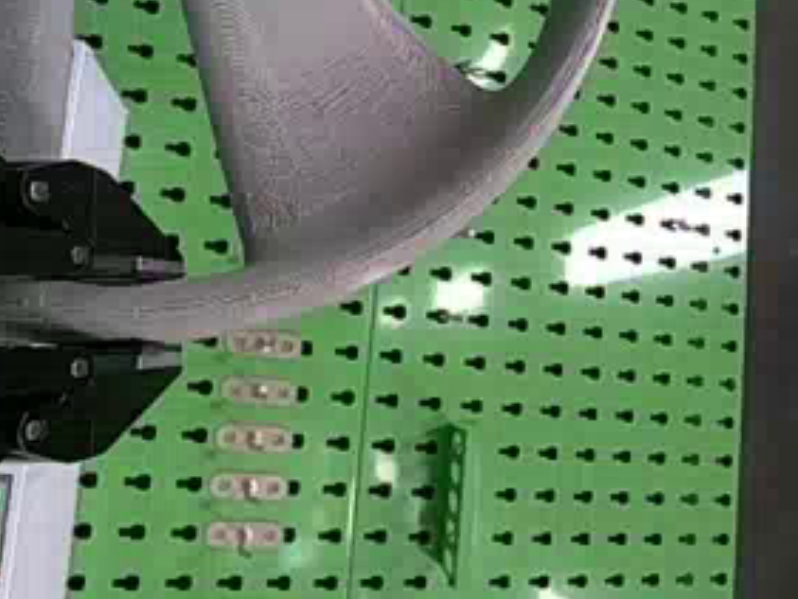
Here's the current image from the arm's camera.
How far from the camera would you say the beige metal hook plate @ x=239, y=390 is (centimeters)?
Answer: 64.2
